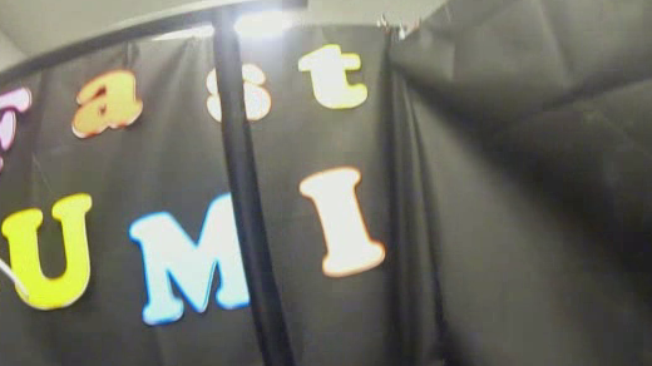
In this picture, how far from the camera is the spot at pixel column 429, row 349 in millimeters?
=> 868
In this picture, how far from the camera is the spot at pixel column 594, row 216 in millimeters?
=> 592
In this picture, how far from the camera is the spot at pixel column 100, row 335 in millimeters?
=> 769
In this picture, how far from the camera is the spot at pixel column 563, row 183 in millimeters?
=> 662
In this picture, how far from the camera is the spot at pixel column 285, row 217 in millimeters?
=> 972
